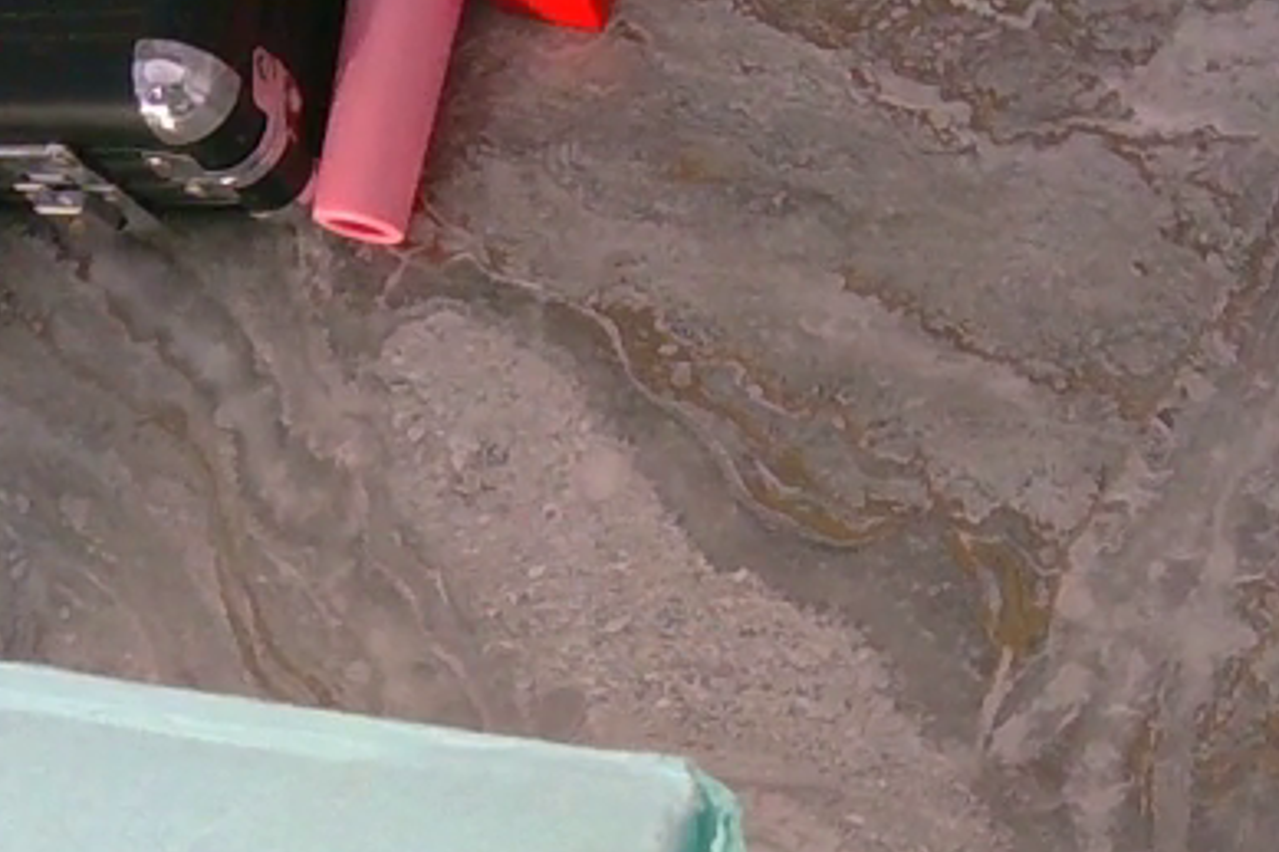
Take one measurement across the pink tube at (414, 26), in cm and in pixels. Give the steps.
Real size ≈ 2.4 cm
Opposite edges: (348, 15), (454, 33)
Size in the image = sqrt((454 - 348)^2 + (33 - 15)^2) = 108 px
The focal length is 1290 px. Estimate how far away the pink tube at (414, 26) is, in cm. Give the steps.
Depth = focal length * real size / size in the image = 1290 * 2.4 / 108 = 28.7 cm
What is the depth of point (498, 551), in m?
0.297
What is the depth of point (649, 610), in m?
0.288
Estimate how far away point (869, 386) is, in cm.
28.4
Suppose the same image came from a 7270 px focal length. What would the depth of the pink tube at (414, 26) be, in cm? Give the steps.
Depth = focal length * real size / size in the image = 7270 * 2.4 / 108 = 161.6 cm
